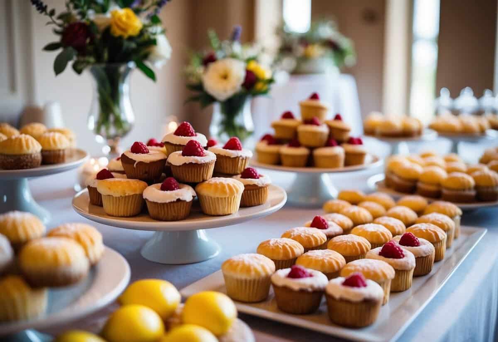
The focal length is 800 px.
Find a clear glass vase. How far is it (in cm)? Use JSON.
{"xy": [111, 103], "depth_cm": 156.9}
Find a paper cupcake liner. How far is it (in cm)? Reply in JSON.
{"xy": [352, 312], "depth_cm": 90.2}
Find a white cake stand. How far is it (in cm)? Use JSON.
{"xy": [180, 231], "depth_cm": 115.5}
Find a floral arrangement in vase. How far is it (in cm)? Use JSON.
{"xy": [228, 84], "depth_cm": 167.0}
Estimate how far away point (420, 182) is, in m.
1.47
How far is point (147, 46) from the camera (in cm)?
152.1
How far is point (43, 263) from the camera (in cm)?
78.6
